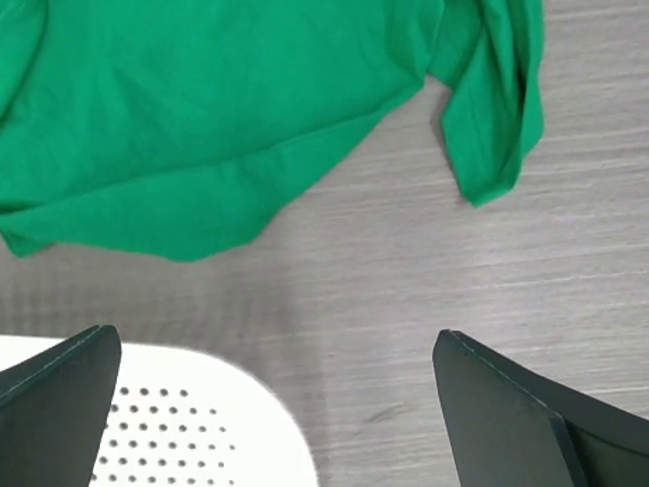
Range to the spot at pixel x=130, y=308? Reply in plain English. The z-distance from the camera to the spot at pixel x=130, y=308 is 32.8cm.
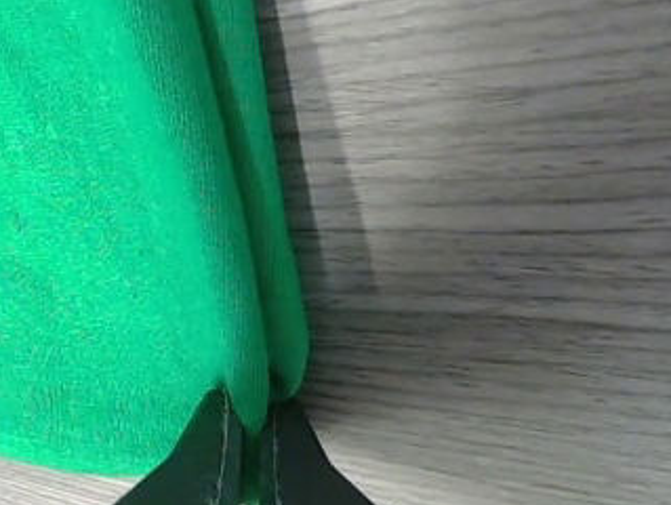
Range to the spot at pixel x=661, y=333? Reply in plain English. The z-distance from the camera to the spot at pixel x=661, y=333 is 11.1cm.
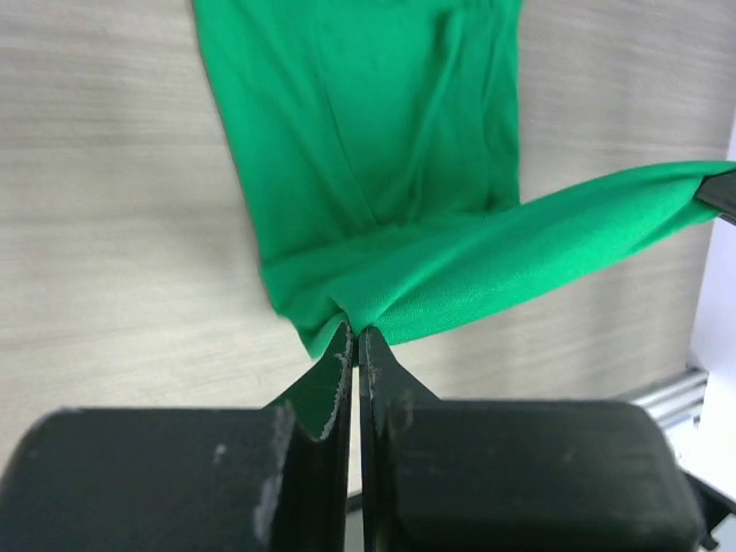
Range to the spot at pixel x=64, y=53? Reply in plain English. The z-distance from the camera to the spot at pixel x=64, y=53 is 21.7cm.
